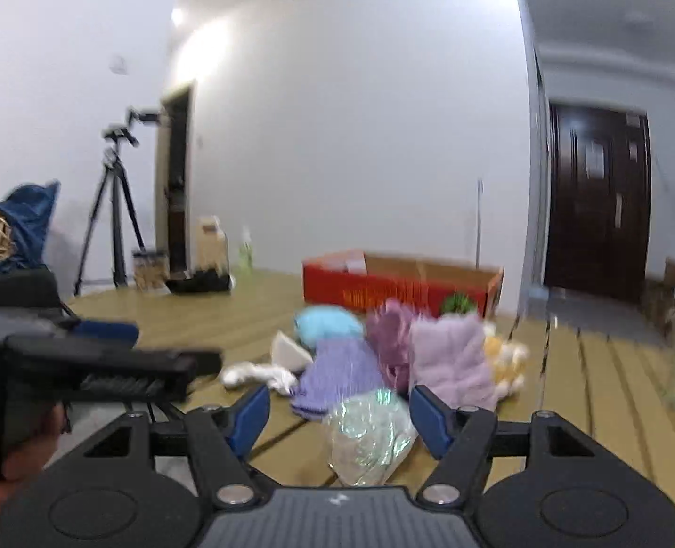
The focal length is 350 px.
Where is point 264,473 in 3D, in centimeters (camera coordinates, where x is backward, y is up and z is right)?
(-20.9, -13.6, -5.1)

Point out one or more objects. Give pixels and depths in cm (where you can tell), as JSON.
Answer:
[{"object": "crinkly wrapper", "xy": [370, 436]}, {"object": "tabletop", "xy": [622, 393], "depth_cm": 29.2}]

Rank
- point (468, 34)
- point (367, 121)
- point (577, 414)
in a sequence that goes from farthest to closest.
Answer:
point (367, 121) → point (468, 34) → point (577, 414)

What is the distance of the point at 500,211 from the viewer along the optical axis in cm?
158.5

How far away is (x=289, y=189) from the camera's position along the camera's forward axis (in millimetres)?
2372

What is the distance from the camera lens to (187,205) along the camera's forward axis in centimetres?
325.9

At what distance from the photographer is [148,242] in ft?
4.79

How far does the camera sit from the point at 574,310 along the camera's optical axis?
2734 millimetres

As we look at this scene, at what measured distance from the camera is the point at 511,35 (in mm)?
1369

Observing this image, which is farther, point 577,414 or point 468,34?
point 468,34

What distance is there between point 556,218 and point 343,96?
2764mm

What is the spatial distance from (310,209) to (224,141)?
118.8 centimetres

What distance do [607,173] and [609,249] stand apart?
846 mm

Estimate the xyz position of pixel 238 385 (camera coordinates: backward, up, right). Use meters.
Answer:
(-0.328, -0.111, -0.100)

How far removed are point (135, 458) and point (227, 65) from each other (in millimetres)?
3402

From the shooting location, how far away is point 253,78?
98.08 inches

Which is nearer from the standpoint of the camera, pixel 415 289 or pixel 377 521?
pixel 377 521

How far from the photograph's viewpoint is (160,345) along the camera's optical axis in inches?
16.67
